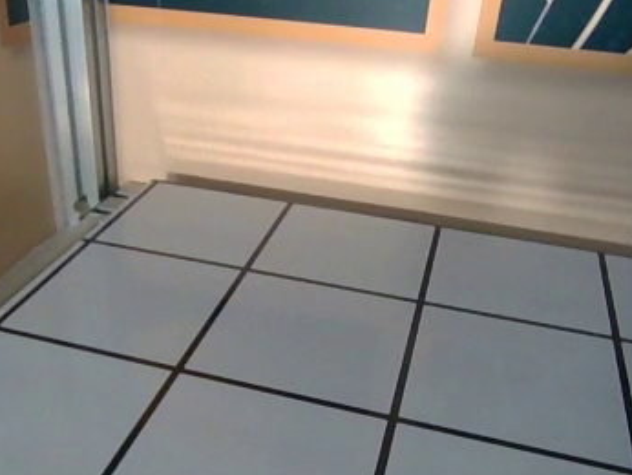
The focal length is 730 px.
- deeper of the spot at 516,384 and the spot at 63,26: the spot at 63,26
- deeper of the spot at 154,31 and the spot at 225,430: the spot at 154,31
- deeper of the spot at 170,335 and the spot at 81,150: the spot at 81,150
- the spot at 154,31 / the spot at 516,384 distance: 338 millimetres
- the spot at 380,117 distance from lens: 494 millimetres
